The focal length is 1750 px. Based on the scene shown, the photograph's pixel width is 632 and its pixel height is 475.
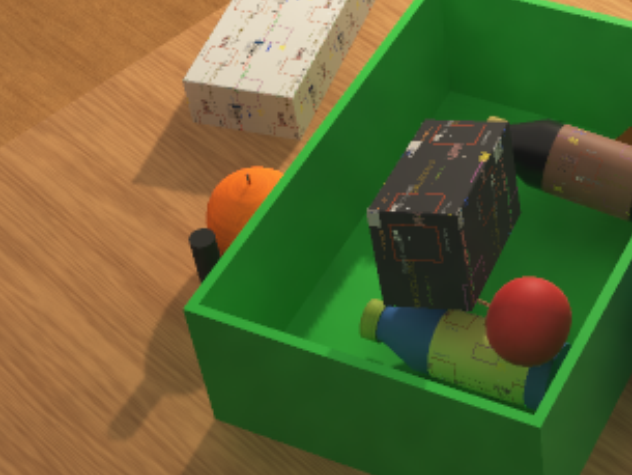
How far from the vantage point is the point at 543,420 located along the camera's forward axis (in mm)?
1069

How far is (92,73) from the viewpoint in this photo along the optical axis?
9.630 ft

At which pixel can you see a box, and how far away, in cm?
[282, 38], 146.7 cm

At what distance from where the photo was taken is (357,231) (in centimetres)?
136.5

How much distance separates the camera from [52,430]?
127.4 cm

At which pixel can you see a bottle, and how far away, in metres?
(587,166), 1.268 metres

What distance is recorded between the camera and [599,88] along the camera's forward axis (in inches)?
53.99

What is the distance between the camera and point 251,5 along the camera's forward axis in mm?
1503

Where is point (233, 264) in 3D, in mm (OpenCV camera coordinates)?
(-56, 18, 1203)

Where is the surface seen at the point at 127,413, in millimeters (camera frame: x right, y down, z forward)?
(-135, 127, 1275)

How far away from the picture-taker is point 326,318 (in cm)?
130.7

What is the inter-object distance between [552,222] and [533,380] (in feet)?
0.64

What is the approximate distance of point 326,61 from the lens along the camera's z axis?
1.47 metres

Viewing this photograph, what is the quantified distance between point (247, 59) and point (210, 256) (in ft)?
0.74
